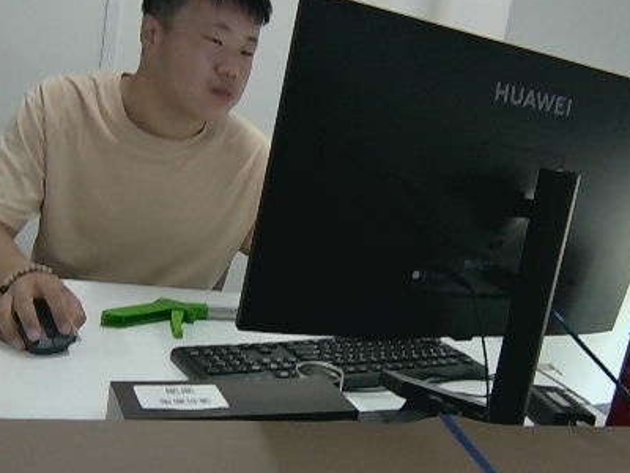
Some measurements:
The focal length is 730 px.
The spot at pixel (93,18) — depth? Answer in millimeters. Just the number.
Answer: 2121
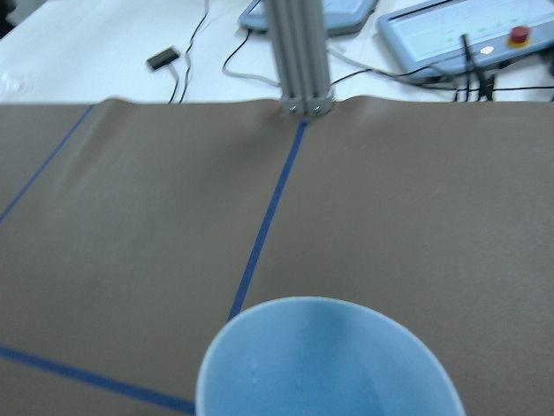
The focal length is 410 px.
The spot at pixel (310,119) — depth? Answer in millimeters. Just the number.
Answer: 569
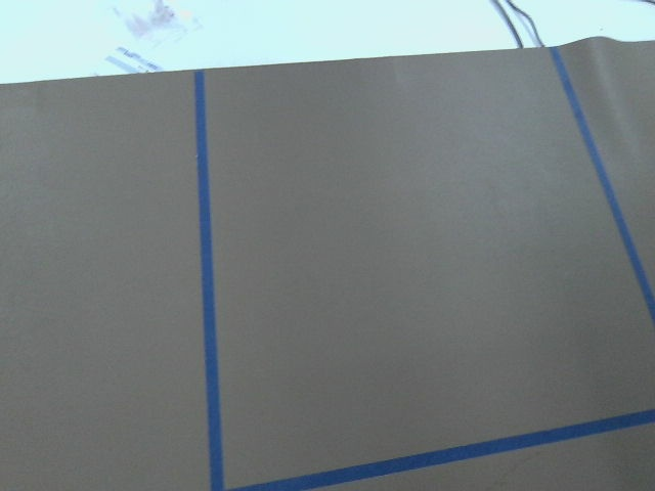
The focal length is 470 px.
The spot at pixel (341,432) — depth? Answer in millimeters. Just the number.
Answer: 374
